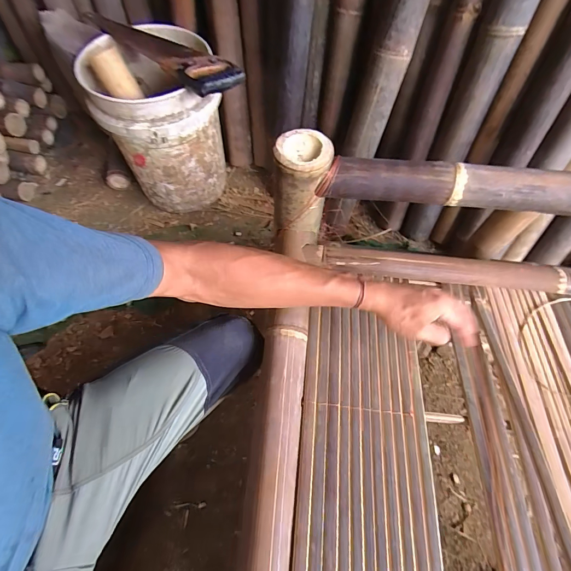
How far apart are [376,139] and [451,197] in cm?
35.6

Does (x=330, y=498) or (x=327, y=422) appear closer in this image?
(x=330, y=498)

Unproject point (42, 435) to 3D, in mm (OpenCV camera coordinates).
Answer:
(-227, 140, 307)

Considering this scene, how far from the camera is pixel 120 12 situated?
904 millimetres

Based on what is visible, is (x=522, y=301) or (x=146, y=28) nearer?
(x=522, y=301)

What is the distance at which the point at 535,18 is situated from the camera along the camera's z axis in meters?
0.592

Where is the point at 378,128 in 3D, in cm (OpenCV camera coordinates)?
(21.1, -35.6, 74.4)

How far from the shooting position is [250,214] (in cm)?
99.1

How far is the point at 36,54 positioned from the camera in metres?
1.021

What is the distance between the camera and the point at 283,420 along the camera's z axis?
1.419 feet

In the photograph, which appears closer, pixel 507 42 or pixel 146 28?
pixel 507 42

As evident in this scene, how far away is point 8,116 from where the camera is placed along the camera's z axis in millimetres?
928

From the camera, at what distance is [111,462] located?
43.4cm

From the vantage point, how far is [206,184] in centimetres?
93.8

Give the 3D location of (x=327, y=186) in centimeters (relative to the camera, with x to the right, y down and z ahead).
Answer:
(6.2, -14.5, 48.1)

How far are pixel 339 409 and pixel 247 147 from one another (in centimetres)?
86.4

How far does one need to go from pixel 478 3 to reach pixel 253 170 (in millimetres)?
674

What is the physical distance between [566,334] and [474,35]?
22.57 inches

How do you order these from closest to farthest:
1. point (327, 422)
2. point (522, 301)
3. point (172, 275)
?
point (172, 275)
point (327, 422)
point (522, 301)

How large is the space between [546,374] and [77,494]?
25.88 inches

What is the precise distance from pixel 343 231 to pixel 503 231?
455mm

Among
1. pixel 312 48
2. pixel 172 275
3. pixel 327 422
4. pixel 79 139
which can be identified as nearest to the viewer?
pixel 172 275

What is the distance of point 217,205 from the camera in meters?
1.017
